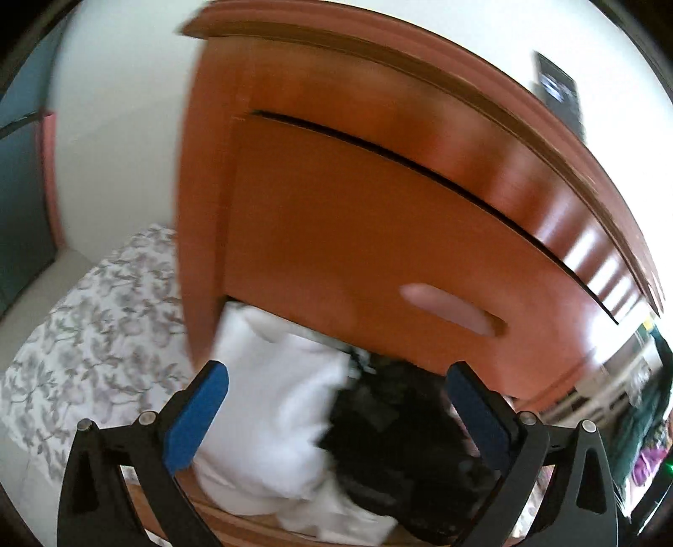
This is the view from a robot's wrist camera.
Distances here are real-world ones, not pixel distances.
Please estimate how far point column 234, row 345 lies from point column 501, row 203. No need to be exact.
It comes to 0.22 m.
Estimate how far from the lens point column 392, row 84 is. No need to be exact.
I'd estimate 0.10 m.
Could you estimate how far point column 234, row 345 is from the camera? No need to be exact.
It's 0.20 m away.
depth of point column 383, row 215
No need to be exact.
Looks like 0.15 m.
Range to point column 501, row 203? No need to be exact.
0.12 m from the camera.
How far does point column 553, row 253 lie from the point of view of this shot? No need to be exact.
Point column 553, row 253 sits about 0.13 m away.
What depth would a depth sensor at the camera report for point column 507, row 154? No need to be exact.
It's 0.11 m away.
